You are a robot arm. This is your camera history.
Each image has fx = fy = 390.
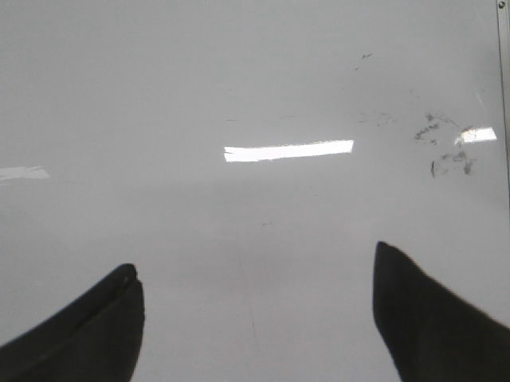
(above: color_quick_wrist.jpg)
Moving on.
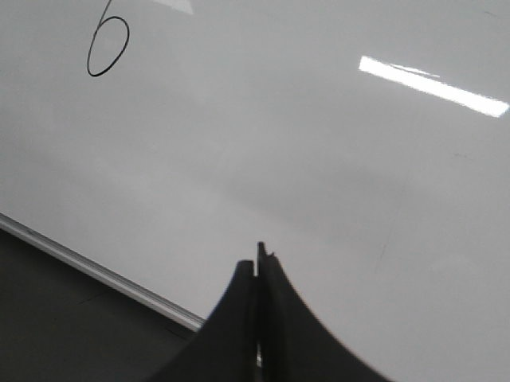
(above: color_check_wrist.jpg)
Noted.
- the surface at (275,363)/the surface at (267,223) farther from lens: The surface at (267,223).
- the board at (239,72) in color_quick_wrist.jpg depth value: 14.2 inches.
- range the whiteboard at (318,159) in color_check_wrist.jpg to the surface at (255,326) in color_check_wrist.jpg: 10.5 inches.
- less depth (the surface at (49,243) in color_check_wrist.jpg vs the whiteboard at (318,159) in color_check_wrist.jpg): The whiteboard at (318,159) in color_check_wrist.jpg.
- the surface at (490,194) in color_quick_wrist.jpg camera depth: 14.1 inches.
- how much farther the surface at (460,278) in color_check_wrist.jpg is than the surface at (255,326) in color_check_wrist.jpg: 9.4 inches.
